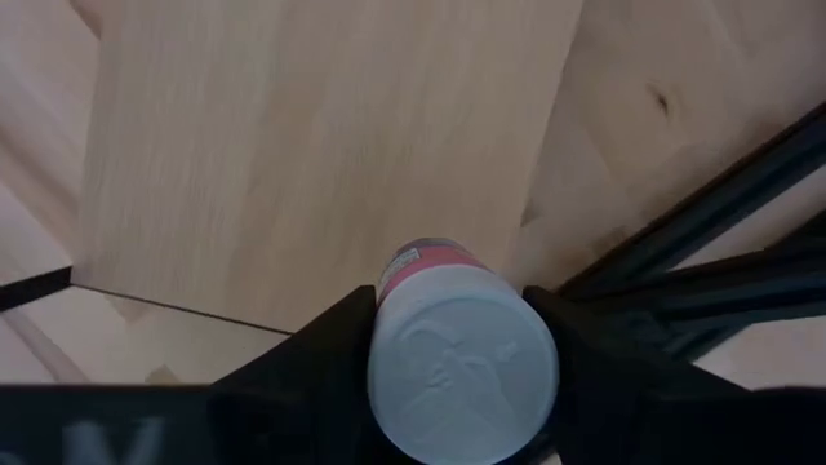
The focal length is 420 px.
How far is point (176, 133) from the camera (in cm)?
18.2
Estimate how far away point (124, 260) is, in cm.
19.1
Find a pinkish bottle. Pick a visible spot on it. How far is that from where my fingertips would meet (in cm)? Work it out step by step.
Where the fingertips would meet: at (454, 309), depth ≈ 11.0 cm
Pinkish bottle: at (462, 351), depth ≈ 8.1 cm
Ahead = object depth − fingertip depth = 8.1 − 11.0 = -2.9 cm
Right of the fingertips ≈ -0.1 cm
Down from the fingertips ≈ 0.3 cm
Distance = √(ahead² + right² + down²) = √((-2.9)² + (-0.1)² + 0.3²) = 2.9 cm
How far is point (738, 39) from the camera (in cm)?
22.7
